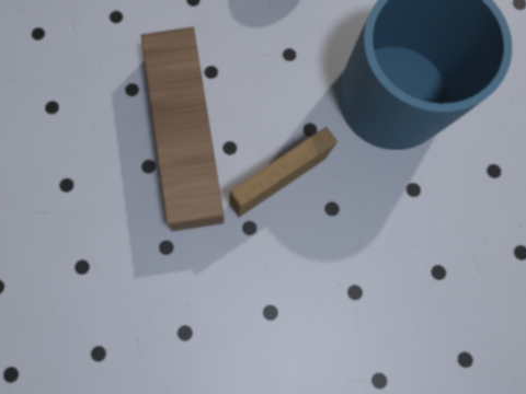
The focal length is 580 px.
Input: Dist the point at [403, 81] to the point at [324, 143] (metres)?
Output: 0.084 m
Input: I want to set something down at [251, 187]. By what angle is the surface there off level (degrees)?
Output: 0°
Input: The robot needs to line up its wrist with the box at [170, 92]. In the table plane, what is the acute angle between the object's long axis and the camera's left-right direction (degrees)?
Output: 80°
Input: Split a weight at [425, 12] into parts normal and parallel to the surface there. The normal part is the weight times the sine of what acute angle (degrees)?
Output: 1°
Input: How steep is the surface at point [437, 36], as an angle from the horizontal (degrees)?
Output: 88°
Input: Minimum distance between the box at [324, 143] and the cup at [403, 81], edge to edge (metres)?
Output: 0.023 m
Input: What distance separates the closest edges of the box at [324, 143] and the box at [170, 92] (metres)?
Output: 0.005 m
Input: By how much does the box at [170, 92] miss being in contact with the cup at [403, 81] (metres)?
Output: 0.082 m
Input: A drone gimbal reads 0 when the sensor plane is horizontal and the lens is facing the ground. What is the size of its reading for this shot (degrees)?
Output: 12°
